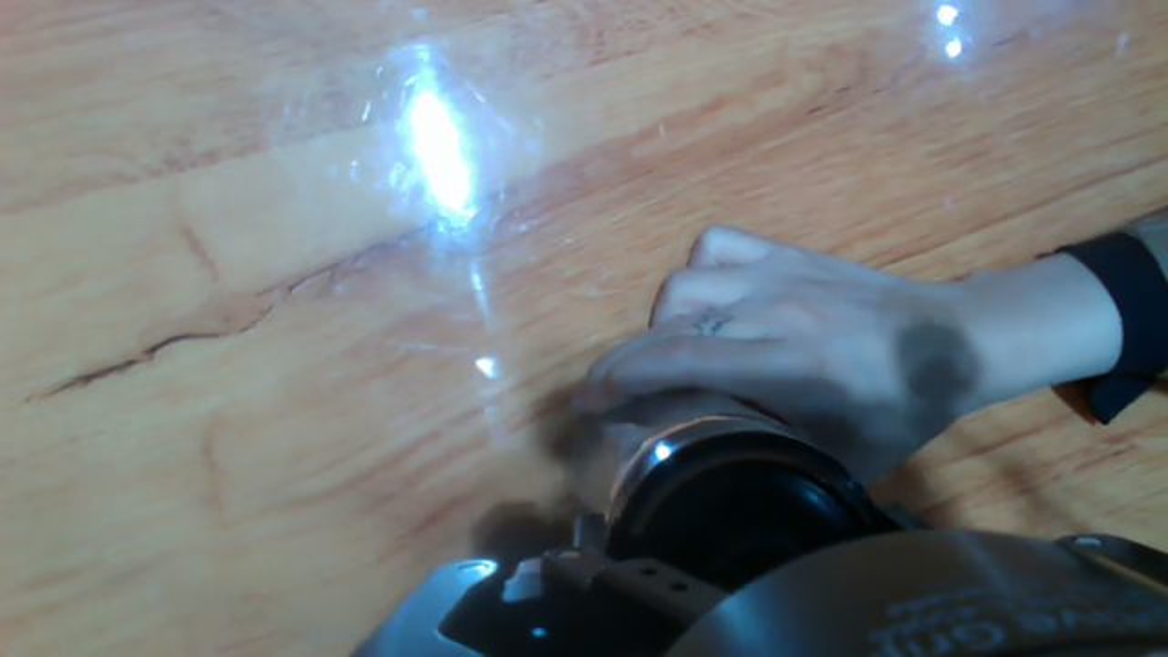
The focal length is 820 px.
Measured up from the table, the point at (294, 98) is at 0.0 centimeters.
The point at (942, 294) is 2.6 centimeters above the table.
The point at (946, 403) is 4.4 centimeters above the table.
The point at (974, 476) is 0.0 centimeters above the table.
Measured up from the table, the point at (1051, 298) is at 3.7 centimeters.
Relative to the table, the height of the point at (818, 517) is 12.5 centimeters.
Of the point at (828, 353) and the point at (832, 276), the point at (828, 353) is higher.
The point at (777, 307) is 3.6 centimeters above the table.
